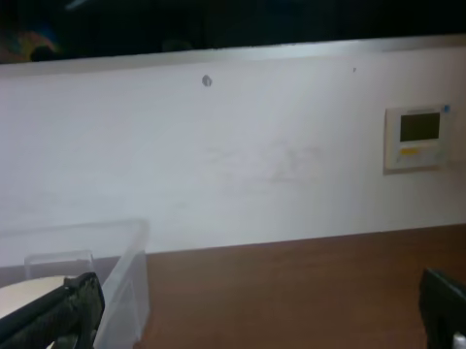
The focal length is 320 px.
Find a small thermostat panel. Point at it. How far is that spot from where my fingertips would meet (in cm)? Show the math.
Where the fingertips would meet: pixel (252, 288), depth ≈ 9.5 cm
Small thermostat panel: pixel (419, 139), depth ≈ 61.5 cm
Forward = object depth − fingertip depth = 61.5 − 9.5 = 52.0 cm
Right of the fingertips ≈ 32.7 cm
Down from the fingertips ≈ -10.2 cm
Distance = √(forward² + right² + down²) = √(52.0² + 32.7² + (-10.2)²) = 62.3 cm
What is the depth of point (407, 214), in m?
0.663
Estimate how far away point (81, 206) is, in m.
0.614
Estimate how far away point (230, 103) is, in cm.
58.2
